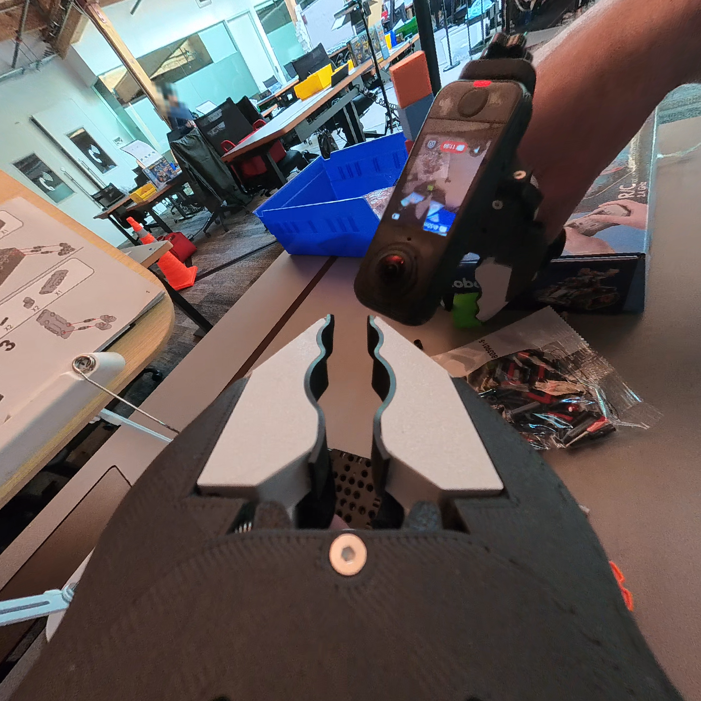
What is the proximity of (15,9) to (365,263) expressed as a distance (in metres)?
8.44

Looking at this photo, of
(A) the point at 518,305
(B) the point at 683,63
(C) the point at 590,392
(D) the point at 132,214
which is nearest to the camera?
(B) the point at 683,63

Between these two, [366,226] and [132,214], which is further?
[132,214]

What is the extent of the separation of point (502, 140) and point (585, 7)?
1.56 metres

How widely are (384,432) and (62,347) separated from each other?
0.22m

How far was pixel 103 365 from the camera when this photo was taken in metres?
0.18

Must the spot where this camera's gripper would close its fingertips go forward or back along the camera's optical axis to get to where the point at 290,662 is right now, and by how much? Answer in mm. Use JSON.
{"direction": "back", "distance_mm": 113}

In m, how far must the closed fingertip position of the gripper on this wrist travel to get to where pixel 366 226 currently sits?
0.31

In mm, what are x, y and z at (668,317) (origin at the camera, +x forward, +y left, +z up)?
(230, -248, 26)

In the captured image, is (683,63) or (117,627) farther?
(683,63)

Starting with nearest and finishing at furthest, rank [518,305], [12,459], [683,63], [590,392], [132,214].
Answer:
[683,63]
[12,459]
[590,392]
[518,305]
[132,214]

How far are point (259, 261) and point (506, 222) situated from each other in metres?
2.74

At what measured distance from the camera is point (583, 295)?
0.808 ft

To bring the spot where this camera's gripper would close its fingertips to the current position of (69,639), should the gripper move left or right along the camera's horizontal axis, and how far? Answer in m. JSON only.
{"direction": "left", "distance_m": 0.042}

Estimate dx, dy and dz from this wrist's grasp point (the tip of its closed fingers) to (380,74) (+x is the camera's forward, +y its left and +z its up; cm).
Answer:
(223.9, -24.2, 222.7)

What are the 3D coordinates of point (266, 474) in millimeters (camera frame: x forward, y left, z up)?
(66, 19, -28)

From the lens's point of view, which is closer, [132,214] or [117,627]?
[117,627]

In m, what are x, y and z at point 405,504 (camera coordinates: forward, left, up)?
(0.074, -0.014, -0.039)

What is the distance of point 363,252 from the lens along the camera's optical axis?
470 millimetres

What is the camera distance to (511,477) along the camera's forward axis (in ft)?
0.21

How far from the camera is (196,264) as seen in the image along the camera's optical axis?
11.104 ft

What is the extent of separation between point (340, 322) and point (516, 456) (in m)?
0.34

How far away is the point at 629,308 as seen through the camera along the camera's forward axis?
9.36 inches

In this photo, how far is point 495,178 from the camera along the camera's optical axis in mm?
133

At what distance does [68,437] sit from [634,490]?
345 millimetres

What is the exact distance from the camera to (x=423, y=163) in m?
0.14

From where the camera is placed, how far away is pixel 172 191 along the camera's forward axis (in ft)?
11.72
